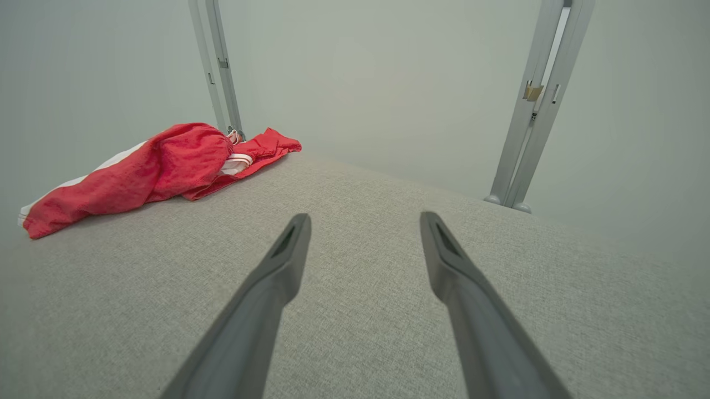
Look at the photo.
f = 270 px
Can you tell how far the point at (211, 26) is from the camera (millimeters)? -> About 893mm
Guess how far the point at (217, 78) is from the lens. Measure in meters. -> About 0.952m
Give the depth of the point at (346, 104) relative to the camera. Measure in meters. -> About 0.792m
